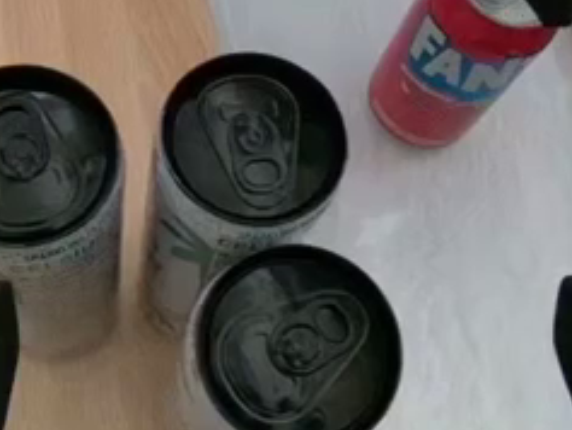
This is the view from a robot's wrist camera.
How far into the scene is pixel [76, 356], counting from the camera, in centimeters? Digits only.
33.3

hey which is further back, pixel [78, 351] or pixel [375, 189]
pixel [375, 189]

how far away is pixel [76, 158] from the camera in this shot
(Unit: centimeters) Digits only.
21.2

Work out how far pixel [375, 189] is from pixel [76, 158]. (Unit: centimeters) Digits only.
26.3

What's the camera depth reading for pixel [404, 143], in centimeters? Digits only.
46.7

Which is closer to where the photo was taken from, pixel [182, 293] or pixel [107, 76]?
pixel [182, 293]

Measure the straight-line distance from pixel [182, 293] to pixel [107, 76]. (Unit: centimeters) Digits only.
16.5

So how far is pixel [76, 356] from pixel [404, 143], in centimeters? Digits only.
23.2

